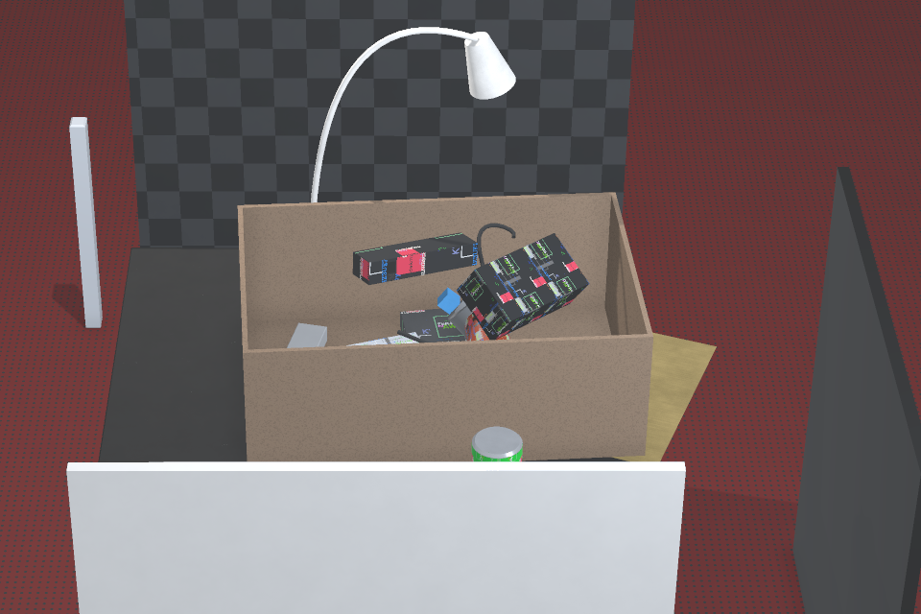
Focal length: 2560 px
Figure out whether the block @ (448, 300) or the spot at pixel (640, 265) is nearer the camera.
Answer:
The block @ (448, 300).
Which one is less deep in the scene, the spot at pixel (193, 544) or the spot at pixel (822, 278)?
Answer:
The spot at pixel (193, 544).
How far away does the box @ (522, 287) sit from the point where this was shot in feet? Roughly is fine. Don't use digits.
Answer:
Thirteen feet.
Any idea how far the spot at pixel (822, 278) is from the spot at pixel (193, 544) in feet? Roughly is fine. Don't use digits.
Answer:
Seven feet.
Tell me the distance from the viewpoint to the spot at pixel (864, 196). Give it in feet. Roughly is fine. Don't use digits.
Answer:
Nineteen feet.
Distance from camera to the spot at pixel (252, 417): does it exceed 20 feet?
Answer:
No.
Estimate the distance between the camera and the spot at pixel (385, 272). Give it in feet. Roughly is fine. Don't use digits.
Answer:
Thirteen feet.
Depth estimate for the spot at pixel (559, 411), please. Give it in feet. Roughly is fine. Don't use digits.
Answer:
Thirteen feet.
